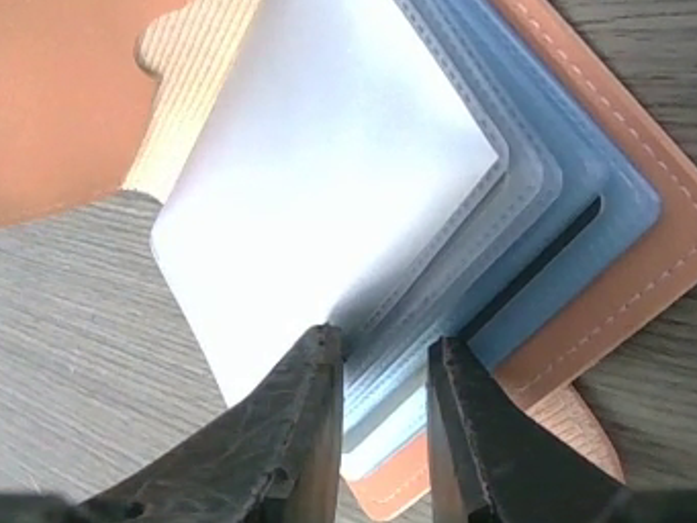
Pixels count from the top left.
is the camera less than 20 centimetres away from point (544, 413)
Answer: Yes
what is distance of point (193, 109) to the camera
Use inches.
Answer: Approximately 7 inches.
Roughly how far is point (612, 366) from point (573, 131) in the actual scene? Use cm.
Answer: I'd say 4 centimetres.
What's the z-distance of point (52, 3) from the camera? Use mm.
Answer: 157 millimetres.
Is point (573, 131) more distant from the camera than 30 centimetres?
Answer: No
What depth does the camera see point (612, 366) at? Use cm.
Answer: 14 centimetres from the camera.
